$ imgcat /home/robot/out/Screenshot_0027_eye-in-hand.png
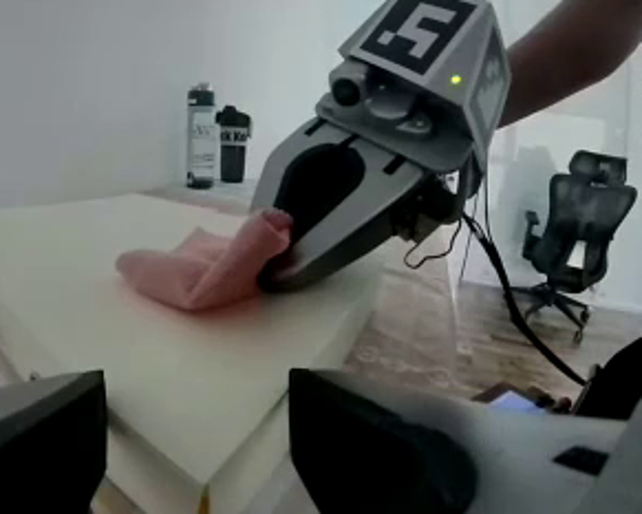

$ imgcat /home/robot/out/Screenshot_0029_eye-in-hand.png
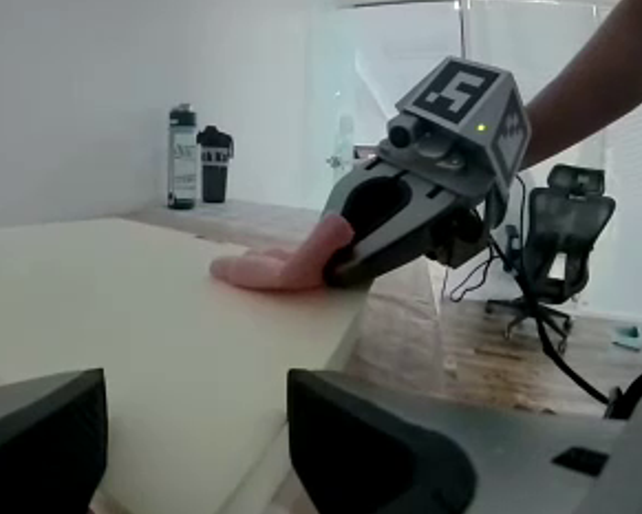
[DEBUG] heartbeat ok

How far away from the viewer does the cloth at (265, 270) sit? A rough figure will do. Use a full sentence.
The depth at the cloth at (265, 270) is 9 inches.
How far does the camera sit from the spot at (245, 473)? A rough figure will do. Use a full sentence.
Looking through the camera, the spot at (245, 473) is about 4 inches away.
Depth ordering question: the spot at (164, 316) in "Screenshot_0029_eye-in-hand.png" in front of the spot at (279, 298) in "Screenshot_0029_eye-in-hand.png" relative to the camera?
yep
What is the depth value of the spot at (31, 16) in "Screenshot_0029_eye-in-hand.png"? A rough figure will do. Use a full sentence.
The spot at (31, 16) in "Screenshot_0029_eye-in-hand.png" sits 13 inches from the camera.
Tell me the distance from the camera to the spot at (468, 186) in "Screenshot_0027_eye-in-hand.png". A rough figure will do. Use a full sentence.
The spot at (468, 186) in "Screenshot_0027_eye-in-hand.png" has a depth from the camera of 8 inches.
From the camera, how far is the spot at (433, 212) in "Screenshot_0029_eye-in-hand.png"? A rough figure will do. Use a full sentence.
Seen from the camera, the spot at (433, 212) in "Screenshot_0029_eye-in-hand.png" lies at a depth of 9 inches.
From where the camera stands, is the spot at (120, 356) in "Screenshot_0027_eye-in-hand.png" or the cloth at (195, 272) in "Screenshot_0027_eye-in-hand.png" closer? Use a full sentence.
Out of the spot at (120, 356) in "Screenshot_0027_eye-in-hand.png" and the cloth at (195, 272) in "Screenshot_0027_eye-in-hand.png", closest to the camera is the spot at (120, 356) in "Screenshot_0027_eye-in-hand.png".
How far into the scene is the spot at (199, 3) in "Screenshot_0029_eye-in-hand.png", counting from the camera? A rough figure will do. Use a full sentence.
The spot at (199, 3) in "Screenshot_0029_eye-in-hand.png" has a depth from the camera of 30 inches.
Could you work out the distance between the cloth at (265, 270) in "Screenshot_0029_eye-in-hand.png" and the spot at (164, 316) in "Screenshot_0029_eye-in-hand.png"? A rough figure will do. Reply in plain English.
Straight-line distance, the cloth at (265, 270) in "Screenshot_0029_eye-in-hand.png" to the spot at (164, 316) in "Screenshot_0029_eye-in-hand.png": 3 inches.
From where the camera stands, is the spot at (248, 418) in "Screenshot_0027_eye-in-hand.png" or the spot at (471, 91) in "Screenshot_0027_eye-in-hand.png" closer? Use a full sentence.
Of the spot at (248, 418) in "Screenshot_0027_eye-in-hand.png" and the spot at (471, 91) in "Screenshot_0027_eye-in-hand.png", the shallower in depth is the spot at (248, 418) in "Screenshot_0027_eye-in-hand.png".
